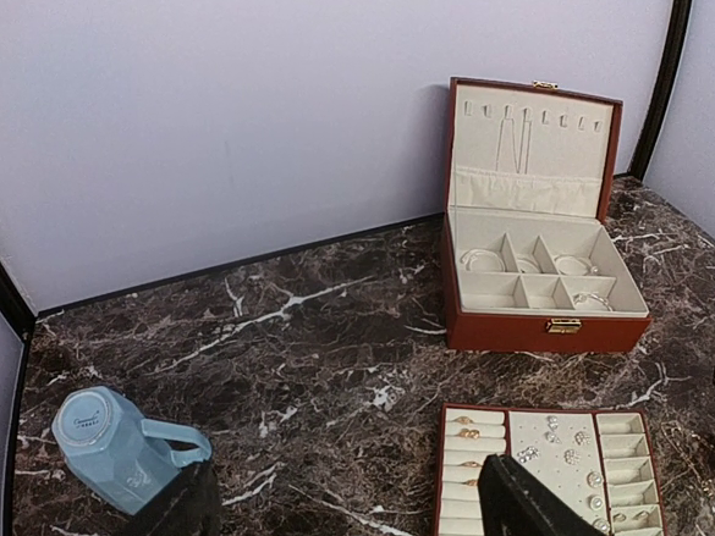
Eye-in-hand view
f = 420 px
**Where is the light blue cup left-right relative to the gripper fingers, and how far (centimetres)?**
16.1 to the left

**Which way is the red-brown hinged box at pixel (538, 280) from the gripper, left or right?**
right

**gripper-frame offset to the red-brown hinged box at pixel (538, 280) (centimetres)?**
22.9 to the right, 12.1 down, 35.0 forward

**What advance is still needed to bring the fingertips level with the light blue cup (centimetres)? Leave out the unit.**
10.6

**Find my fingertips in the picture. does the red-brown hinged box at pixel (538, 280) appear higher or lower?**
Higher.

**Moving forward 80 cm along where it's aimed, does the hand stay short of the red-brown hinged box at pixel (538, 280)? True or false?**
False.

